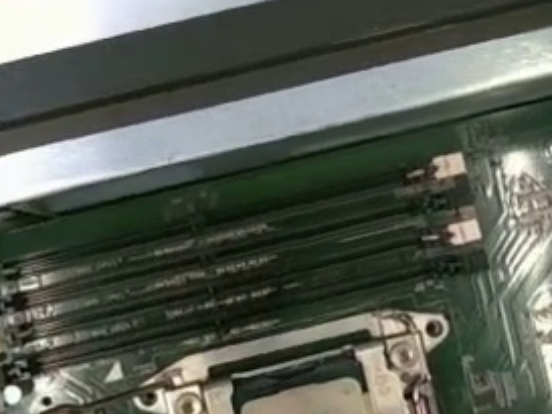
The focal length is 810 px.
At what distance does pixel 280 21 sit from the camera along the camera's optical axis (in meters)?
0.109

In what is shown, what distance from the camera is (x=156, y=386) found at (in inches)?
9.82

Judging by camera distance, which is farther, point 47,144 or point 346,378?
point 346,378

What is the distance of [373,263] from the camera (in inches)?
10.15

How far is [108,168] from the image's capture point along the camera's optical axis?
0.108 meters

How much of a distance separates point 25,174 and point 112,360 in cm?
15.6

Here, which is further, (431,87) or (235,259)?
(235,259)

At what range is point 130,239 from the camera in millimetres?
253

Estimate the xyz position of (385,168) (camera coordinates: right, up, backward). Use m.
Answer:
(0.034, 0.012, -0.260)

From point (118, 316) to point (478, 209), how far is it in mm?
120

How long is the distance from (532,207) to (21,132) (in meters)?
0.196

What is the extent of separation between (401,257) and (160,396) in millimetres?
89

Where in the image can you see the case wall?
(191, 9)

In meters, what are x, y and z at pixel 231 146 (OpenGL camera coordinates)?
(-0.006, 0.008, -0.109)

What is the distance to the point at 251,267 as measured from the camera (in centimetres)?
25.5

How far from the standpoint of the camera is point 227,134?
109mm

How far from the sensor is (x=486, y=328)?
261 mm
